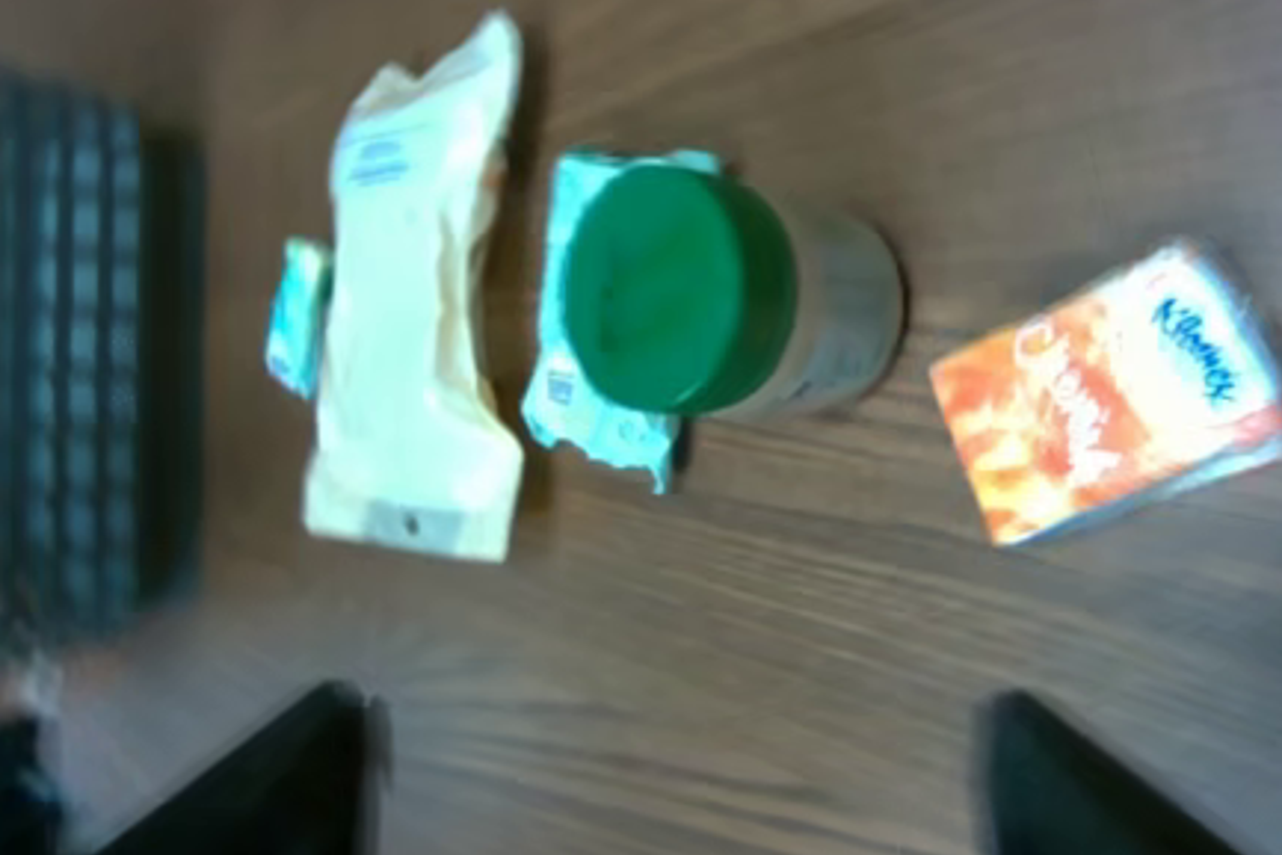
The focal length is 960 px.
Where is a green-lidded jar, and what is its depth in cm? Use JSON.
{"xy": [729, 297], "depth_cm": 23.6}
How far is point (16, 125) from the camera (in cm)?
54.8
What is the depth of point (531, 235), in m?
0.42
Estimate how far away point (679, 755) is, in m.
0.36
